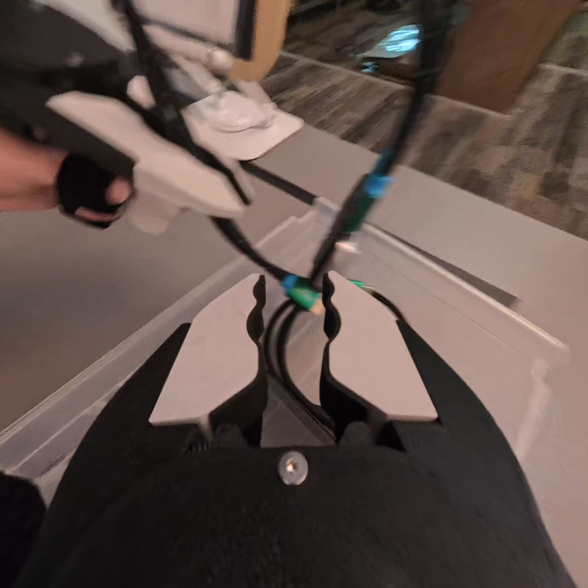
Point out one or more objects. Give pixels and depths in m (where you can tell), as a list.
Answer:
- clear plastic bin (453,283)
- loose green plug (302,294): 0.183 m
- blurred green plug (361,207): 0.126 m

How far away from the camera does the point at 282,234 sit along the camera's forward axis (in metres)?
0.222

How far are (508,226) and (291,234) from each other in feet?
1.104

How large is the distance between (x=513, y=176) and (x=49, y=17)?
84.44 inches

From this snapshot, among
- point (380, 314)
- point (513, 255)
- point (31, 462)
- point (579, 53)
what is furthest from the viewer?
point (579, 53)

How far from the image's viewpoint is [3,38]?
10.9 centimetres

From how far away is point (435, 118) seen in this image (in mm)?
1902

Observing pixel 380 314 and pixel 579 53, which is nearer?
pixel 380 314

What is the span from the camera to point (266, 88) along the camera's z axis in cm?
216.6

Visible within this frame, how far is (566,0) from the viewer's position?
4.602 ft

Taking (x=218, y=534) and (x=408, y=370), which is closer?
(x=218, y=534)

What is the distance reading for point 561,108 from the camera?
1.991 metres

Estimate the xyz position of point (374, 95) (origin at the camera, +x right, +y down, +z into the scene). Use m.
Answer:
(0.683, -1.675, 2.095)

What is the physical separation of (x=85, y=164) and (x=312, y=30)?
4.190m

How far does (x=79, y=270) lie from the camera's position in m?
0.318

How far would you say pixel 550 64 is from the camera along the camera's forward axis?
2438 mm

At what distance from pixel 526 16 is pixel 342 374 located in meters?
2.694

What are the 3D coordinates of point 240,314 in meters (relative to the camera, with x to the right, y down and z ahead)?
(-0.020, 0.008, 0.098)
